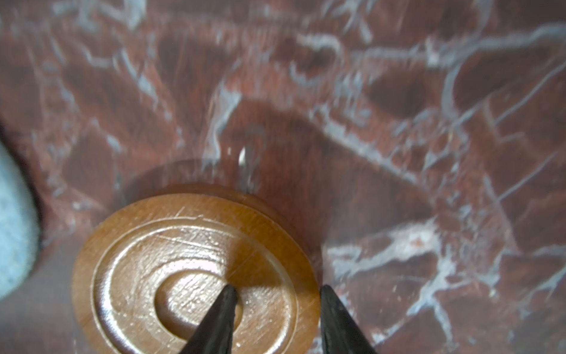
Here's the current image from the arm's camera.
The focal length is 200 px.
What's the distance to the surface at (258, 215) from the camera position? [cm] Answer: 7.7 cm
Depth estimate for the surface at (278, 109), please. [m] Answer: 0.077 m
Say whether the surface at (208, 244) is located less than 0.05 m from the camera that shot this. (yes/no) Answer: No
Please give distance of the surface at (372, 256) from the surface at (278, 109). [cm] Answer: 7.7 cm
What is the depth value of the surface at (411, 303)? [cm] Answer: 10.8 cm
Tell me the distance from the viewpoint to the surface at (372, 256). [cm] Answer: 9.8 cm
